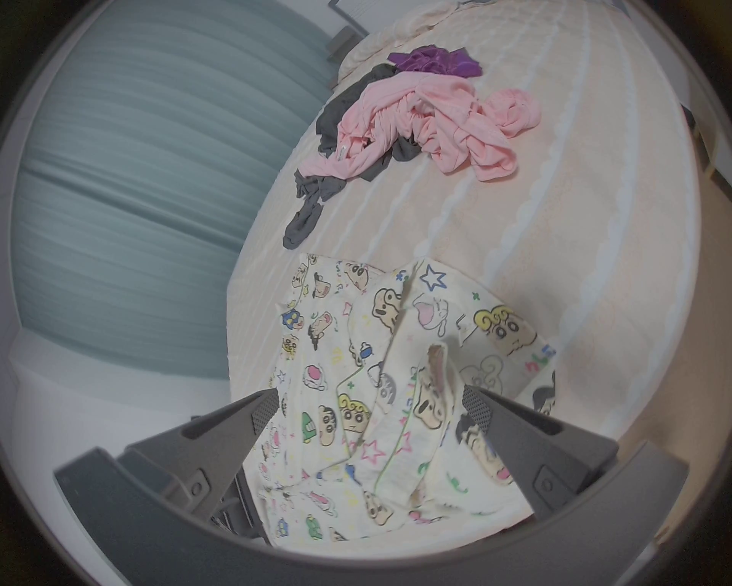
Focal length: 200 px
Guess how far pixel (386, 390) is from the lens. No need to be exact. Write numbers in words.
one hundred ninety-one millimetres
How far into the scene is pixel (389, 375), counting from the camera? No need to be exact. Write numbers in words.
one hundred ninety-four millimetres
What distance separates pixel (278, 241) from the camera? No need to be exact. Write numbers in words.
five hundred sixty-eight millimetres
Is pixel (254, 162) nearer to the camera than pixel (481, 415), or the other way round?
pixel (481, 415)
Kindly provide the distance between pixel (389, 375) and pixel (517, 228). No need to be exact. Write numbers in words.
one hundred eighty-five millimetres
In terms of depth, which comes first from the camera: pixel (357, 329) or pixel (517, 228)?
pixel (517, 228)
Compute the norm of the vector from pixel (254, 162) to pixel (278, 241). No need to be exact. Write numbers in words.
one thousand forty-six millimetres
